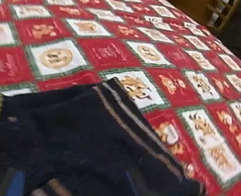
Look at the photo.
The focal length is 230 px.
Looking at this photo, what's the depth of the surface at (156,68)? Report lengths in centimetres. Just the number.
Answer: 42.4
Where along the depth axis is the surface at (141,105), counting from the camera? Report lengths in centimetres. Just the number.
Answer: 33.2
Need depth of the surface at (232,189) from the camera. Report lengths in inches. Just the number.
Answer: 11.0
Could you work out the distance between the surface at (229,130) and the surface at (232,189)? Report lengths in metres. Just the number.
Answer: 0.138
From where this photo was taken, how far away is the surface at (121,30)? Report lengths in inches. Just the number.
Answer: 19.8
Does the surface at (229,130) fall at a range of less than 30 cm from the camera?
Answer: Nope
